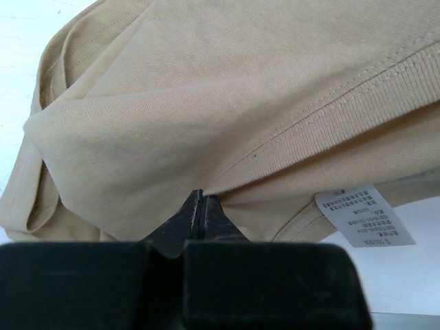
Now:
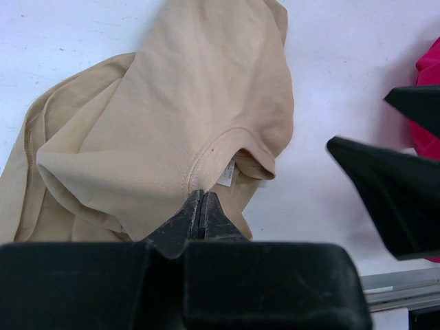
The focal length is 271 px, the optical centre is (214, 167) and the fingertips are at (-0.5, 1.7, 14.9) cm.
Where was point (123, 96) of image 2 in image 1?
[153, 23]
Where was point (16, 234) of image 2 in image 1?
[30, 216]
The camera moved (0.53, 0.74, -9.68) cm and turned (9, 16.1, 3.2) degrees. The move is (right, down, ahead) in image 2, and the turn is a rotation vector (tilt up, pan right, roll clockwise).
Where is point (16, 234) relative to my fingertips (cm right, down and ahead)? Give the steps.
Same point in image 1: (30, 216)
Lens distortion: small
Corrected for the turn = (30, 216) rotated by (-9, -16.1, -3.2) degrees = (-123, 301)
Shift in x = -123 - 16 = -139 px
Pixels from centre = -123 - 214 = -337 px
Depth = (focal length * move right - pixels from centre * move ahead) / shift = (271 * 0.53 - (-337) * (-9.68)) / (-139) = (143.63 - 3262.16) / (-139) = -3118.53 / (-139) = 22.4 cm
Right of the camera ~ -16.7 cm
Down from the camera ~ 5.6 cm
From the fingertips = (right, down, depth) - fingertips = (-16.7, 5.6, 22.4) - (-0.5, 1.7, 14.9) = (-16.2, 3.9, 7.5) cm
Between the fingers? no
